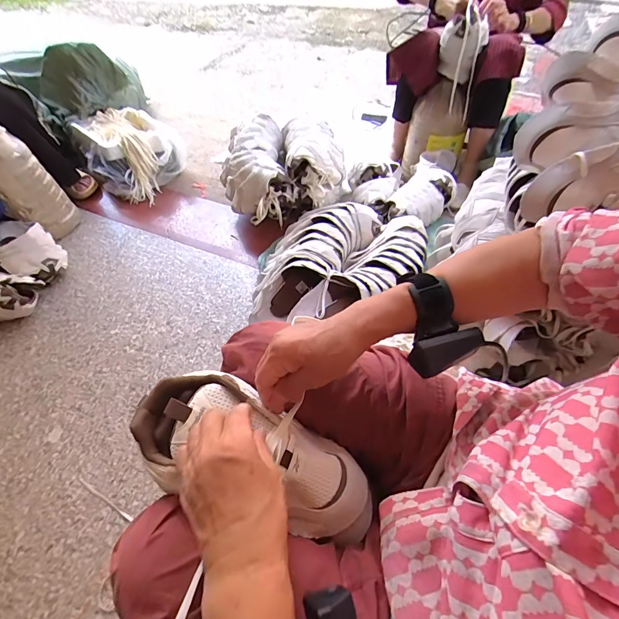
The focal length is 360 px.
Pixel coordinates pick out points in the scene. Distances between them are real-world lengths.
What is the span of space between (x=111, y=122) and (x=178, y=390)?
4.844 feet

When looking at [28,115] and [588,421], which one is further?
[28,115]

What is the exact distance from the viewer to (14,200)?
1.067 m

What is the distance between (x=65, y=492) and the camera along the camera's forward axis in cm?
75.0

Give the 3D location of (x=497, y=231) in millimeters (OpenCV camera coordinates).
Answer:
(349, -145, 662)

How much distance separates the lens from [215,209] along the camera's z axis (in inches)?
49.51

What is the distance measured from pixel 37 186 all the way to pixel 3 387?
60.7cm

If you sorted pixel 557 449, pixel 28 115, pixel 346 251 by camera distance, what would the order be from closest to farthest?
pixel 557 449, pixel 346 251, pixel 28 115

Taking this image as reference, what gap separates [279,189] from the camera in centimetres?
108.1

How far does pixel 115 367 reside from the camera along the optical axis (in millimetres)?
917

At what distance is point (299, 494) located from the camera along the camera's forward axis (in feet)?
1.150

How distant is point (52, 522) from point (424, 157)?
147.9 centimetres

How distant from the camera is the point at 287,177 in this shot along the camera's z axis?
41.38 inches

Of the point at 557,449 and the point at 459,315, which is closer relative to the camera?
the point at 557,449

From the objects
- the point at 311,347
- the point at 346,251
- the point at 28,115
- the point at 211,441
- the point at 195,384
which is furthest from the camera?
the point at 28,115

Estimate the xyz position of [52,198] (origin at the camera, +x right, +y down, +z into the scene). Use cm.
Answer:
(-82.0, -35.4, 113.7)

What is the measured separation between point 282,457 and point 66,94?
5.580 ft

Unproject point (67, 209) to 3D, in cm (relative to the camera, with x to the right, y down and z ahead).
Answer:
(-81.0, -33.3, 119.3)

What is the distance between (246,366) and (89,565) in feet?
1.954

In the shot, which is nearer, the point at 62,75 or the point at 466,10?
the point at 466,10

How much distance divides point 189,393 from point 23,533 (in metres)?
0.652

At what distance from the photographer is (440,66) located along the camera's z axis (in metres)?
1.206

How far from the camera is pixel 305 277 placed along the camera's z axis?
91.0 cm
